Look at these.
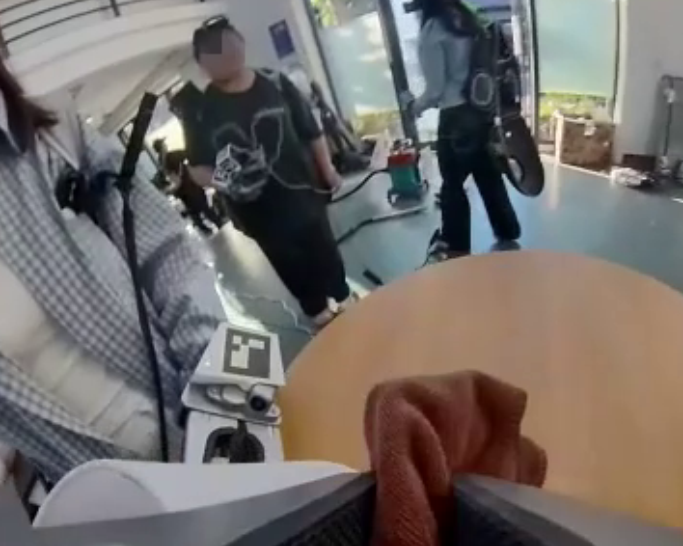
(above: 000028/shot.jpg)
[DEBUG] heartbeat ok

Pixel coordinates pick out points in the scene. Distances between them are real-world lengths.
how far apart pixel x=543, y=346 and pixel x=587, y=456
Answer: 20.0 cm
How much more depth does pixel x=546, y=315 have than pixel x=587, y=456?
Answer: 20.4 cm
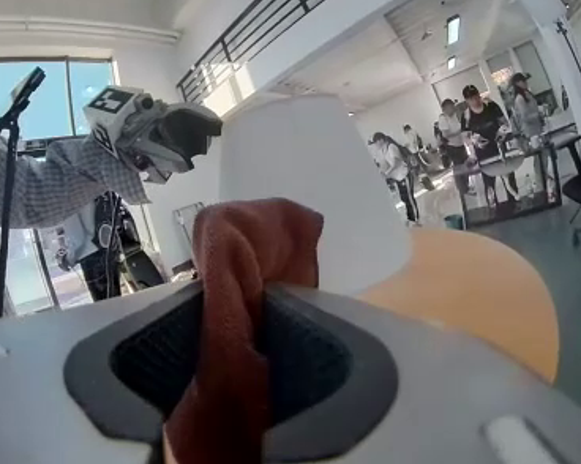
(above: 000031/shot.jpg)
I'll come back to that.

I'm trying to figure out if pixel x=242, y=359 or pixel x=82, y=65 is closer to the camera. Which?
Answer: pixel x=242, y=359
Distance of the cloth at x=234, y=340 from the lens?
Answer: 10.2 cm
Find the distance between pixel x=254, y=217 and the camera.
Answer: 11.0 cm
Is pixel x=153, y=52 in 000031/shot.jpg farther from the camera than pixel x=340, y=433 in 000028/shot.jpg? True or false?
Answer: true
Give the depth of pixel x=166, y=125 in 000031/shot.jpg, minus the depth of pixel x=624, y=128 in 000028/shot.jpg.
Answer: -183.6 cm
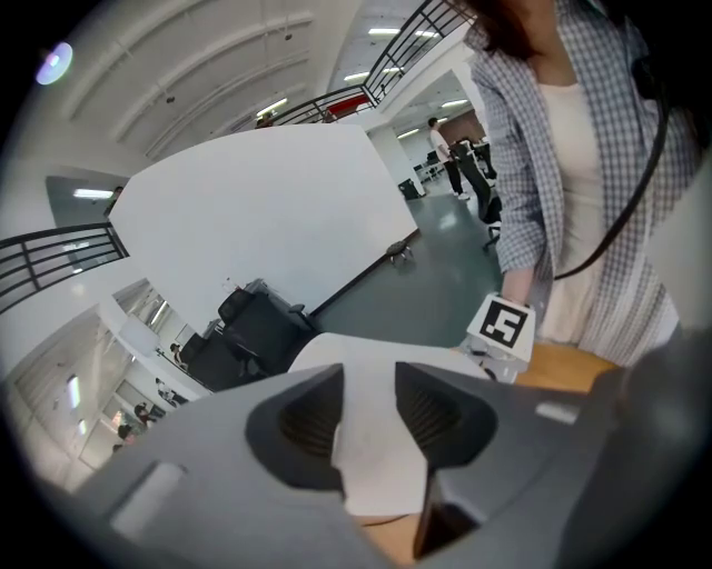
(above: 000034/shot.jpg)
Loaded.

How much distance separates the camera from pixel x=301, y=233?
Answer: 200.1 cm
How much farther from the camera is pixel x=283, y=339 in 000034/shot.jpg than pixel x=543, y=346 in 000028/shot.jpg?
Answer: 108.4 cm
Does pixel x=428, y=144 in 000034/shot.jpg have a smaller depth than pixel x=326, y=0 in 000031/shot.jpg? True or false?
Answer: false
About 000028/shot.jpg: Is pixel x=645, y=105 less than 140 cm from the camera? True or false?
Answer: false
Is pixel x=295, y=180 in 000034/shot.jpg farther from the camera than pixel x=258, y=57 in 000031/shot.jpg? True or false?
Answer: false
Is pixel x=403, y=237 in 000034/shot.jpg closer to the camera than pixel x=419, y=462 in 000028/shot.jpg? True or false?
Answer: false
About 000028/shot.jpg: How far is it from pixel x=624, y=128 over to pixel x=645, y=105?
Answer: 35.0 cm
